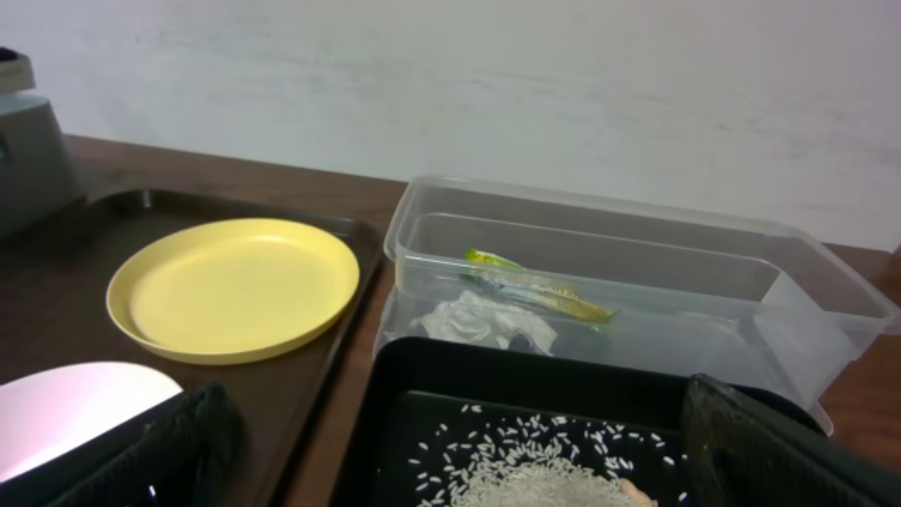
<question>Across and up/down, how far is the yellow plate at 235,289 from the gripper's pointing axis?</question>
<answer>Left 175 millimetres, then down 112 millimetres</answer>
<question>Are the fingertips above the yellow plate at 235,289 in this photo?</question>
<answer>No</answer>
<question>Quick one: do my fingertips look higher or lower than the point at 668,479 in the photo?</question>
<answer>Higher</answer>
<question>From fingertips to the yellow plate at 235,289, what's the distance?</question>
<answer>Around 328 millimetres</answer>
